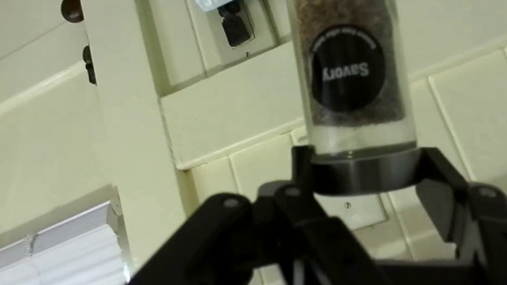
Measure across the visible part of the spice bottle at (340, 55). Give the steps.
Physical size ≈ 4.0 cm
Opposite edges: (297, 62), (401, 46)
Size in pixels = √((401 − 297)² + (62 − 46)²) = 105 px
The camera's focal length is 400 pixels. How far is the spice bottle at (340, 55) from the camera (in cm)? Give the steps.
Distance from the camera = focal length × physical size ÷ size in pixels = 400 × 4.0 ÷ 105 = 15.2 cm
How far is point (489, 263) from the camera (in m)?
0.09
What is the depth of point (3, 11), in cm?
84.8
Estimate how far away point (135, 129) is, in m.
0.53
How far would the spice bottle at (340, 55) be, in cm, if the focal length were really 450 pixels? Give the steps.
Distance from the camera = focal length × physical size ÷ size in pixels = 450 × 4.0 ÷ 105 = 17.1 cm
